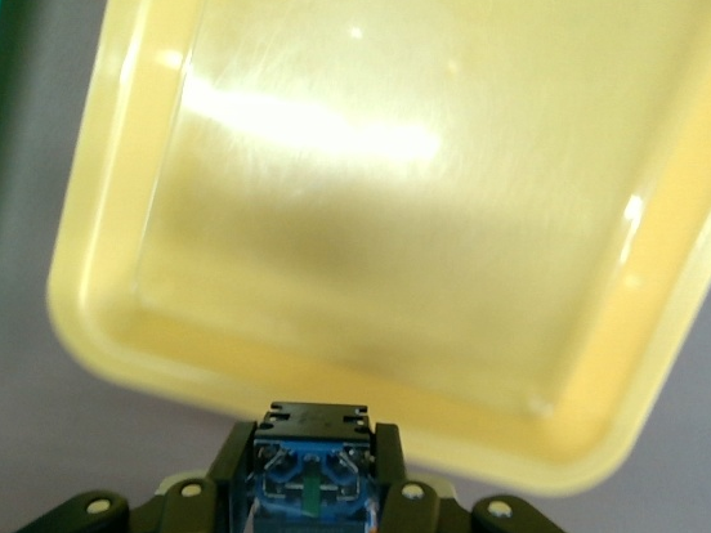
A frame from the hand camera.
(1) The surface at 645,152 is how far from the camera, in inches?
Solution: 9.1 inches
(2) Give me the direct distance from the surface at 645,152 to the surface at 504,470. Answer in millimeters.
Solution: 163 millimeters
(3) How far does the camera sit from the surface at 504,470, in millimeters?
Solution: 235 millimeters
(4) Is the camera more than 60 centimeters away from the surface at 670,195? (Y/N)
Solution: N
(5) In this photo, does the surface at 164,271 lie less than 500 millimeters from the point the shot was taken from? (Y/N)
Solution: Y
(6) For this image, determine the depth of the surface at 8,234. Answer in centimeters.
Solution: 21.9 centimeters
